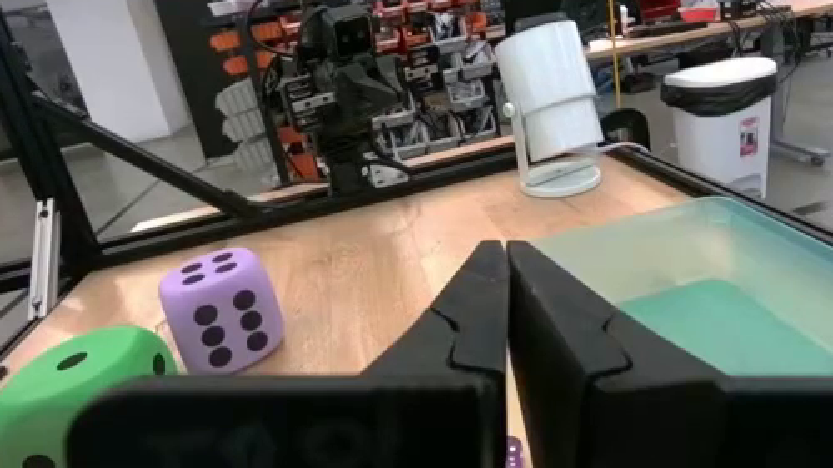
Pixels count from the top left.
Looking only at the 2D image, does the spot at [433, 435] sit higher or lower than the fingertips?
lower
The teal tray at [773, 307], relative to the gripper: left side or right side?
right
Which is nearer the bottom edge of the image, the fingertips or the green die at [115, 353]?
the green die at [115, 353]
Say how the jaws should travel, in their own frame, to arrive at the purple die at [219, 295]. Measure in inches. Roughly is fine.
left 7, down 7, forward 10
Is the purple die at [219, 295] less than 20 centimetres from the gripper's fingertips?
no
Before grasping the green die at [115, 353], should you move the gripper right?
no
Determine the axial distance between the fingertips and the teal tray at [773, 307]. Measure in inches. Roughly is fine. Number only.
9
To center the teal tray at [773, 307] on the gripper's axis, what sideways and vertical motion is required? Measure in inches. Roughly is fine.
right 9, down 7
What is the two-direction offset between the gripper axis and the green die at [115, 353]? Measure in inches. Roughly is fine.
left 9, down 7
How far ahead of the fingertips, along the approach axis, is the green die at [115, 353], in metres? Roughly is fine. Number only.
0.18
